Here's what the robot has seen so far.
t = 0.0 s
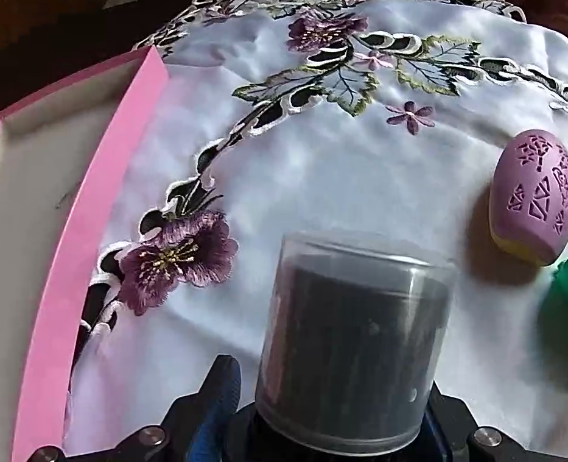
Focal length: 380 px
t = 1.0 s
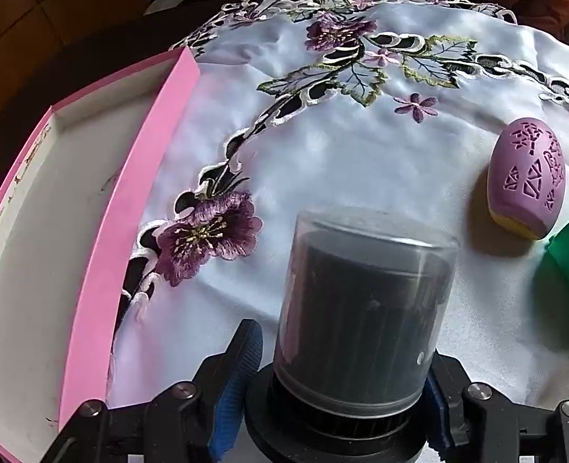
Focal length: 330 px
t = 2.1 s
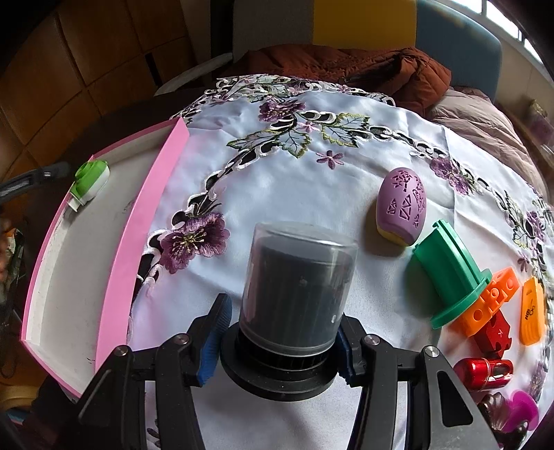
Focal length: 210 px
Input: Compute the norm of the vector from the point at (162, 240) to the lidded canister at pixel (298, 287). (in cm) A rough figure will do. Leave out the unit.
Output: 14
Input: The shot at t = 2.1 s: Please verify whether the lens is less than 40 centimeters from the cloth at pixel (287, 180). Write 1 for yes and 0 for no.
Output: 1
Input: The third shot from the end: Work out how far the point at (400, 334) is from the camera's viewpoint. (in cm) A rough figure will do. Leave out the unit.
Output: 7
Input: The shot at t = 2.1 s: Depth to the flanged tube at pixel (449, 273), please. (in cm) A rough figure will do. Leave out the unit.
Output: 10
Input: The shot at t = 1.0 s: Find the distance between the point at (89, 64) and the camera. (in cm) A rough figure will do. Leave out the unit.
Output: 41
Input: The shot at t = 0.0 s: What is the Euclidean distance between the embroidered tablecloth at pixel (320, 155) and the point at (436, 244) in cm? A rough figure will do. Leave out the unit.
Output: 7
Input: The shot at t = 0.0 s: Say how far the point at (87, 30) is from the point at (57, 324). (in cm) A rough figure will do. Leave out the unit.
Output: 47
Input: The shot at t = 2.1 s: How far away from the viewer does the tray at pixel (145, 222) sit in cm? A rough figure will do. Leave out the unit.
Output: 16
